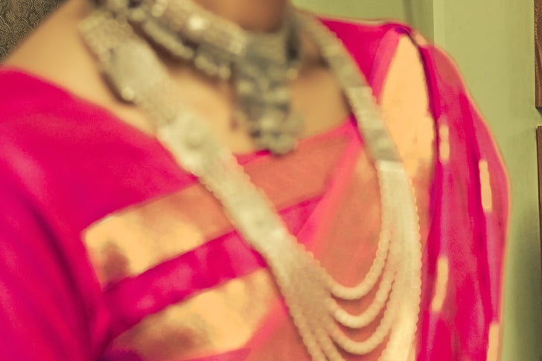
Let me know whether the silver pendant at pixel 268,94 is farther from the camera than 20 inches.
Yes.
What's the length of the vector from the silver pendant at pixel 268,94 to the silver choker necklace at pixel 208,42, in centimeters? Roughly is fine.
4 centimeters.
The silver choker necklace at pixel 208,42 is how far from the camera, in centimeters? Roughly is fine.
105 centimeters.
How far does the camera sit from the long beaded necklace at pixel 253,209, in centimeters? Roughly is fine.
104 centimeters.
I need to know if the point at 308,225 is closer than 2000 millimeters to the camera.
Yes.
